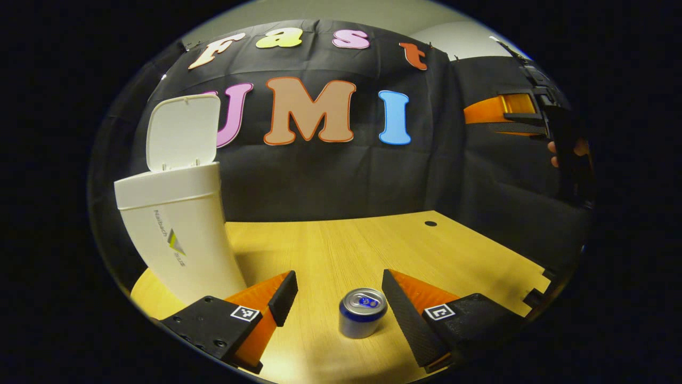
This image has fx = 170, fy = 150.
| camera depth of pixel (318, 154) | 0.590 m. |
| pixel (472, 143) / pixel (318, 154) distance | 0.655 m. |
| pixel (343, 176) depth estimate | 0.642 m. |
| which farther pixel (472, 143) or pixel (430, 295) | Pixel (472, 143). |
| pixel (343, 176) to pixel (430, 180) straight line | 0.409 m. |
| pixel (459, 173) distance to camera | 0.621 m. |
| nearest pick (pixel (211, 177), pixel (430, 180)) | Pixel (211, 177). |
